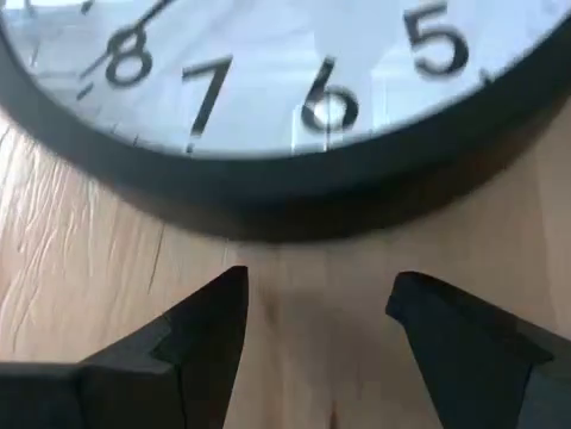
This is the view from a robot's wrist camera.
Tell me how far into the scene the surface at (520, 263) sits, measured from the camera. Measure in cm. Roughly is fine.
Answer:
11
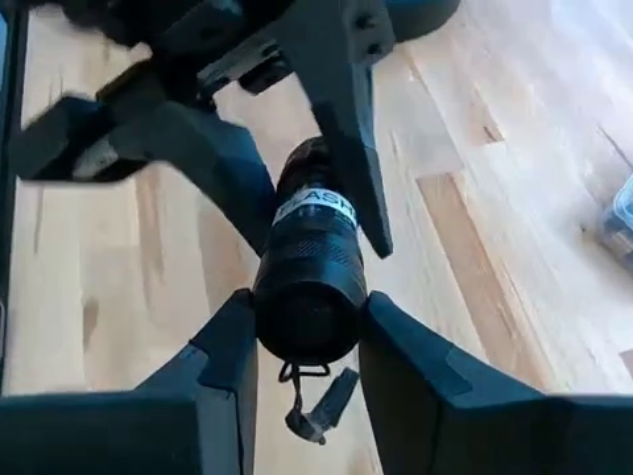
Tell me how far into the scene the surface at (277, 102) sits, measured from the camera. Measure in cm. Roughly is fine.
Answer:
36
